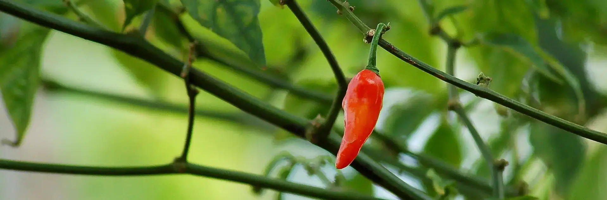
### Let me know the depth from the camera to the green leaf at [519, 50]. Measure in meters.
0.312 meters

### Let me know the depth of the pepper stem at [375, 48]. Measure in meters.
0.241 meters

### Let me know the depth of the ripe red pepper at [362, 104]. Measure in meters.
0.245 meters

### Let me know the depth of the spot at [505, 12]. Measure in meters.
0.355 meters

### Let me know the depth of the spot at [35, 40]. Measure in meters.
0.330 meters

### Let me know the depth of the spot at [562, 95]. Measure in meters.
0.455 meters

